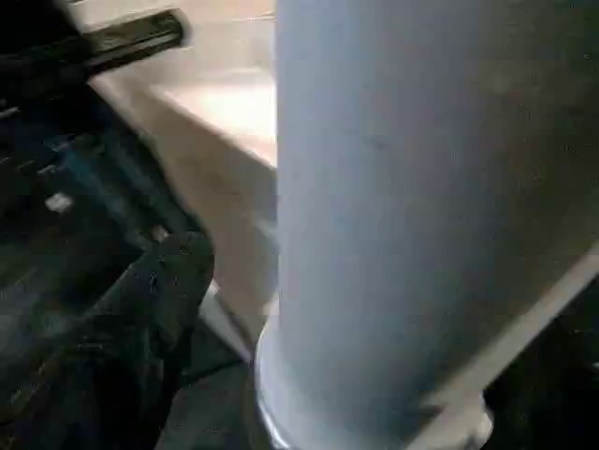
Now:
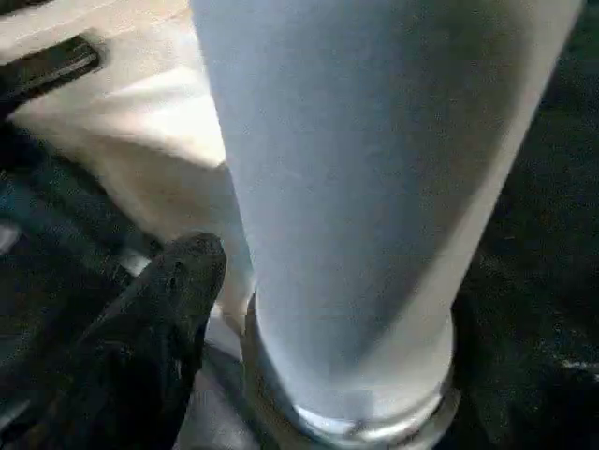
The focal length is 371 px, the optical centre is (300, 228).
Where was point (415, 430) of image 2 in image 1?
out of view
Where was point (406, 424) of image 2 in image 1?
out of view
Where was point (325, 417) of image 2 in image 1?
out of view
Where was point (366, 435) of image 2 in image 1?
out of view
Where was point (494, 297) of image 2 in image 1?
on the gripper
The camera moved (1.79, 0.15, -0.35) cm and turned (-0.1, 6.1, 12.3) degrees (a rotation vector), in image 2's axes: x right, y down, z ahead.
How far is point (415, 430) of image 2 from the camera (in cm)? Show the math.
Same point in image 1: out of view, so can't triangulate
Depth by eye ≈ 8.4 cm
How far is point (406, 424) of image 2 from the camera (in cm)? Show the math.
Same point in image 1: out of view, so can't triangulate
Depth by eye ≈ 8.3 cm
